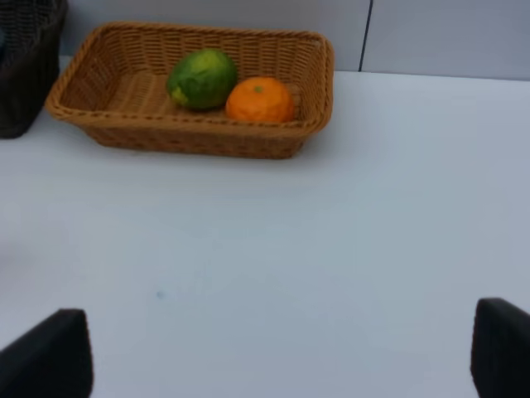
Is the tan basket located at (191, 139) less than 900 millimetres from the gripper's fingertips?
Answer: Yes
